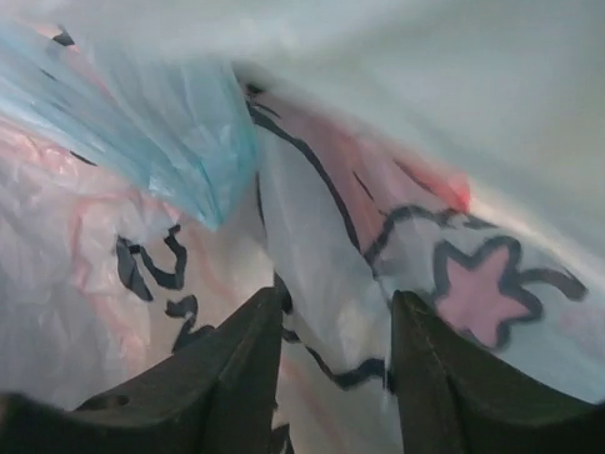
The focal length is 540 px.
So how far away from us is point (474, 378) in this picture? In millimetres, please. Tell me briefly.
Measured from the camera, point (474, 378) is 81 millimetres away.
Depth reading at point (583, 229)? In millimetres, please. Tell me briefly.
In this image, the depth of point (583, 229) is roughly 129 millimetres.
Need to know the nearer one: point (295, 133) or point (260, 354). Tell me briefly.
Of point (260, 354) and point (295, 133), the one nearer the lens is point (260, 354).
